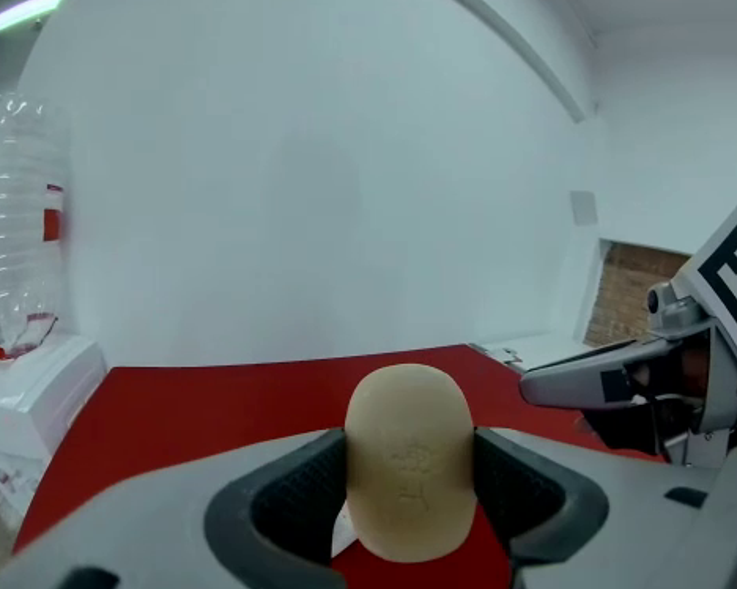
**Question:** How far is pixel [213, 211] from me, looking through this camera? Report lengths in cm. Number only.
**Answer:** 47.1

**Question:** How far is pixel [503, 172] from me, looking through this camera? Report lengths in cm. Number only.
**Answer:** 79.0

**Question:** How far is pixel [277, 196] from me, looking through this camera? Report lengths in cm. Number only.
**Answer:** 52.1

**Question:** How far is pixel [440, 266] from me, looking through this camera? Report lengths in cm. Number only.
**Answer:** 76.0

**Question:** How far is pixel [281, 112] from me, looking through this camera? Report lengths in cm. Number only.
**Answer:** 47.4

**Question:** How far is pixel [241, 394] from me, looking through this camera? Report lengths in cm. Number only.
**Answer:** 45.2

